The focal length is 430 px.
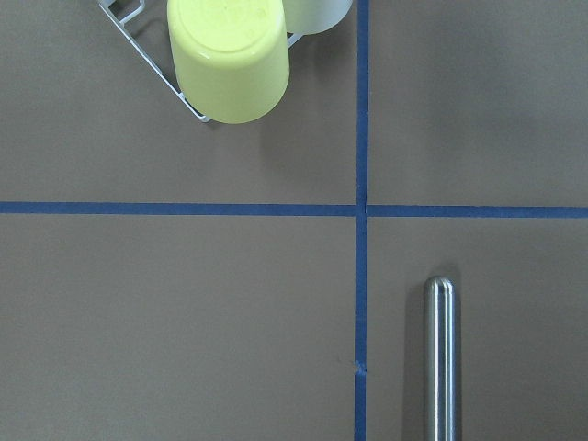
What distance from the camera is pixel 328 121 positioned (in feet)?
1.20

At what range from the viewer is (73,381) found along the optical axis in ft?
1.19

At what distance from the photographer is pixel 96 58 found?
1.193ft

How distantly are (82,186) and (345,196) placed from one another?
0.23 meters

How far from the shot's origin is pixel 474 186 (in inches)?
14.44

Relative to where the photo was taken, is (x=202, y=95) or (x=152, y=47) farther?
(x=152, y=47)

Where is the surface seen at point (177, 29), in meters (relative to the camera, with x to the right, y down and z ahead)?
(-0.056, -0.093, 0.206)

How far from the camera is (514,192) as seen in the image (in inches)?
14.46

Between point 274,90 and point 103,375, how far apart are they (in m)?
0.28

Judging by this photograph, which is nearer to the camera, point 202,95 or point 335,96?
point 202,95

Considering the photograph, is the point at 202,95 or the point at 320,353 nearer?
the point at 202,95

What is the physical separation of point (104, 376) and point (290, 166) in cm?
23.9

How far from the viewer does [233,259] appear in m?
0.36

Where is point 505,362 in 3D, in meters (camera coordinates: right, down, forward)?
(0.182, 0.120, 0.367)

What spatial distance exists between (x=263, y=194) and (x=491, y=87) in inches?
8.54

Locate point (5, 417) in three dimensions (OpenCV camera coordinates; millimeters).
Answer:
(-247, 166, 362)

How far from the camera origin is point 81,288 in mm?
363

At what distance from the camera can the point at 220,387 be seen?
36.4cm

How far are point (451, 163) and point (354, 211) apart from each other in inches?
3.68

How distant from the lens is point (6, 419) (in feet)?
1.19

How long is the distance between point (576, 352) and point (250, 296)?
0.937 ft
